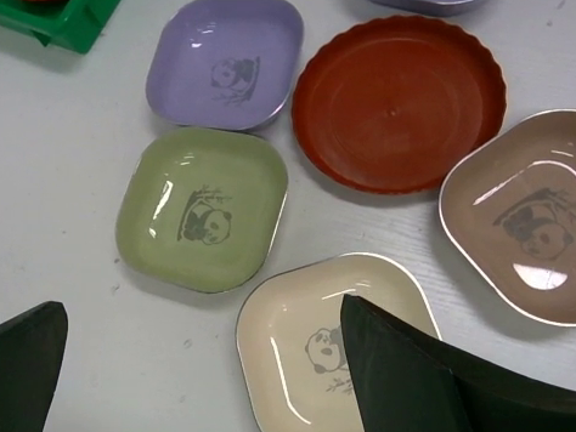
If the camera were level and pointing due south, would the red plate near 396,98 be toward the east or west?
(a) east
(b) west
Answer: b
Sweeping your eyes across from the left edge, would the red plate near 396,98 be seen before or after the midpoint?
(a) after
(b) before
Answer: a
